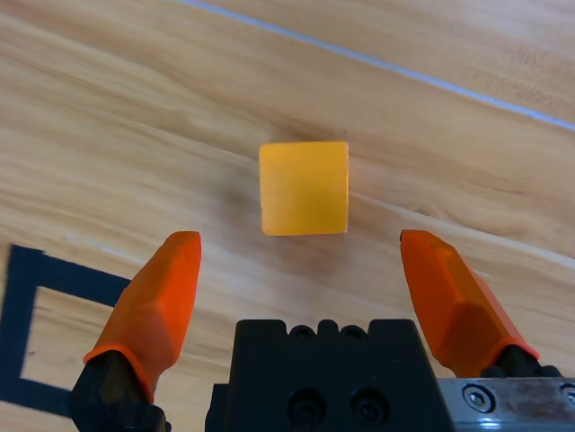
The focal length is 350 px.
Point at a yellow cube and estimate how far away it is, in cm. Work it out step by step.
Position in the image: (304, 175)
Edge pixels: (303, 142), (306, 234)
Span in pixels = √((306 − 303)² + (234 − 142)²) = 92 px
True span ≈ 4.0 cm
Distance = focal length × true span ÷ span in pixels = 350 × 4.0 ÷ 92 = 15.2 cm
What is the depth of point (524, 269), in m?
0.198
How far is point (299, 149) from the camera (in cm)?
15.1
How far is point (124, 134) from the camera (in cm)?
19.0
